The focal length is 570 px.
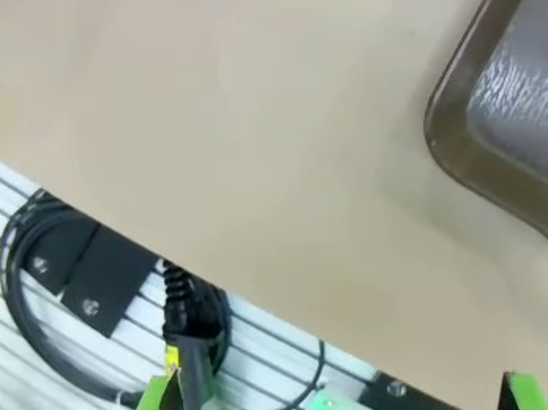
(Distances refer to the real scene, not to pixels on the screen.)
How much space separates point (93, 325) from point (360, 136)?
0.34 metres

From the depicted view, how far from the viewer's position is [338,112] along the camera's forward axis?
29.1cm

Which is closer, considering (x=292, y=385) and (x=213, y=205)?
(x=213, y=205)

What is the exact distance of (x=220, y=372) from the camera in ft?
1.70

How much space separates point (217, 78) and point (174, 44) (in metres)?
0.03

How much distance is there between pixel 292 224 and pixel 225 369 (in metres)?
0.26

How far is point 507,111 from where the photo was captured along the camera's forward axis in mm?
268

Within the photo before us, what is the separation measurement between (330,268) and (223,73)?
12.1 centimetres

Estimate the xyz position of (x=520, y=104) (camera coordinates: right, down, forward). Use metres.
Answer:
(0.122, -0.051, 0.265)

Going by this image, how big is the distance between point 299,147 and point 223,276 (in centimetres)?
8.7

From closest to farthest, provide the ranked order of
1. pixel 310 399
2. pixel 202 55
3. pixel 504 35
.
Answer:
pixel 504 35, pixel 202 55, pixel 310 399

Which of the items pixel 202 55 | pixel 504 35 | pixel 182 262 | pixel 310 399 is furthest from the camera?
pixel 310 399

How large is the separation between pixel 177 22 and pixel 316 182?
0.374 feet

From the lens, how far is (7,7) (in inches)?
12.36

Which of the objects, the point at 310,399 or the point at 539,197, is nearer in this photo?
the point at 539,197

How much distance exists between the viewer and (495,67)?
10.37 inches

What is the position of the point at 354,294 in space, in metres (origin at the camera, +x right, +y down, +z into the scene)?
(0.044, 0.050, 0.314)

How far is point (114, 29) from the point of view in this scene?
30.4cm

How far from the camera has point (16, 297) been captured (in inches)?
20.68

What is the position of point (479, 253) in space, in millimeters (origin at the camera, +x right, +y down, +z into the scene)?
(110, 26, 293)

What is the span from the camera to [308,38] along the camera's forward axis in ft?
0.93

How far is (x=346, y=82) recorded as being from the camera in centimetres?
28.6

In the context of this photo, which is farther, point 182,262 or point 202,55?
point 182,262
